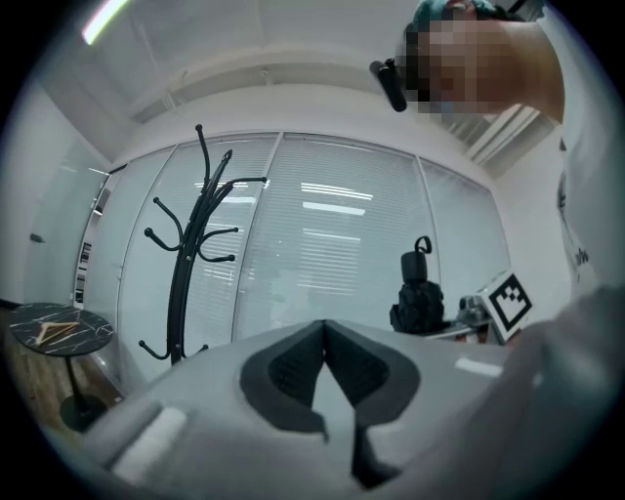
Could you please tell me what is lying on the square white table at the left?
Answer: The table is round and dark; a wooden hanger.
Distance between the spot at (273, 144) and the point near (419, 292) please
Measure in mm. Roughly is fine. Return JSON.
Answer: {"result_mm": 1139}
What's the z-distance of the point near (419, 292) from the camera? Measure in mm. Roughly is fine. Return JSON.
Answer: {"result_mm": 184}
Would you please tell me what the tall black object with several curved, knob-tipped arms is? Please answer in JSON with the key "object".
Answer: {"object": "coat rack"}
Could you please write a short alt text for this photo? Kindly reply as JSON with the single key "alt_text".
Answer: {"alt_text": "Fisheye view of a white-walled room with glass panels and blinds, furniture, and a person leaning in at the upper right."}
